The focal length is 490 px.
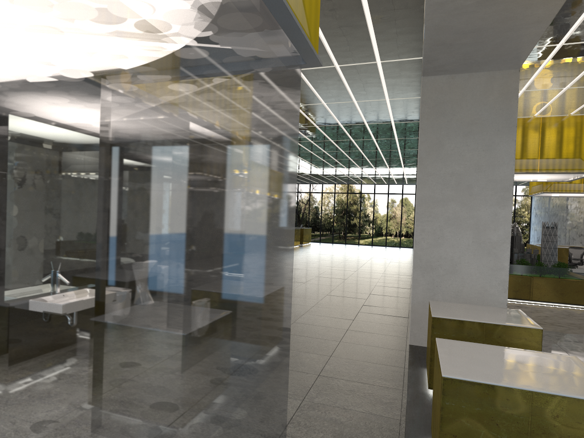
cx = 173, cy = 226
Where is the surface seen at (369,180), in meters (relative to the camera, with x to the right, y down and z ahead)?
(16.97, -3.98, 42.20)

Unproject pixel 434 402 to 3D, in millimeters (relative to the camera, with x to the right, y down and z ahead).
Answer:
(2758, 1869, 5154)

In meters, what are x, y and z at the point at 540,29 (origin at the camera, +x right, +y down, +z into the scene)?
(5.39, -2.88, 7.15)

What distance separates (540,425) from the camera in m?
3.94

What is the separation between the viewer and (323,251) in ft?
120

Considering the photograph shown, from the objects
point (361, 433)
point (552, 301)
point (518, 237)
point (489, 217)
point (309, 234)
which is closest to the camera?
point (361, 433)

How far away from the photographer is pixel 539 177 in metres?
16.5

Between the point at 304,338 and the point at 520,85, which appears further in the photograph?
the point at 520,85

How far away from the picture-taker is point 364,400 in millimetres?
6679

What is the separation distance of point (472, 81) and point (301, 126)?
9085mm

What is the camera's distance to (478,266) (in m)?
9.28

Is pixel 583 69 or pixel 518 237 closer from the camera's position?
pixel 583 69

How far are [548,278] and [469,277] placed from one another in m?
8.75

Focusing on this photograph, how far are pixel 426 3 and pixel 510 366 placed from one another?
4.65 meters

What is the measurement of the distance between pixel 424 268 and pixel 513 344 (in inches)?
131

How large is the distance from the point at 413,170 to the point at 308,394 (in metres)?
29.8

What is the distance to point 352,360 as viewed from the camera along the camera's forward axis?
857 centimetres

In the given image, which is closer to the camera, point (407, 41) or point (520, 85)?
point (407, 41)

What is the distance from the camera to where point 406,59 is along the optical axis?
1031 cm

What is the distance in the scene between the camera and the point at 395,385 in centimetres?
735

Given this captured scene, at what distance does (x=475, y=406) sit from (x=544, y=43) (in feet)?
27.0

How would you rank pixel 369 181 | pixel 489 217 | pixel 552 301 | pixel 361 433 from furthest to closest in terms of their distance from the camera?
1. pixel 369 181
2. pixel 552 301
3. pixel 489 217
4. pixel 361 433

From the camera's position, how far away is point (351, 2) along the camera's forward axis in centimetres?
768
